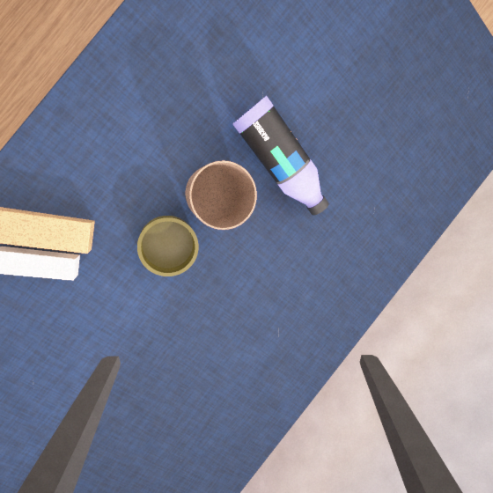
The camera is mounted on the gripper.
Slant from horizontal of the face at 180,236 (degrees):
0 deg
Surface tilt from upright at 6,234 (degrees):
90 deg
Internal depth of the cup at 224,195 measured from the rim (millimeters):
78 mm
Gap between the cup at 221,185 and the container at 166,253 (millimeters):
15 mm
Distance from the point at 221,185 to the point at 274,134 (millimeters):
103 mm
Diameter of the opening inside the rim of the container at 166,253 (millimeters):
69 mm
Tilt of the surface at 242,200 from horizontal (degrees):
88 deg
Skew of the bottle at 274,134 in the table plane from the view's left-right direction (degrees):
50 deg
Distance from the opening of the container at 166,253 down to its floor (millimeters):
27 mm
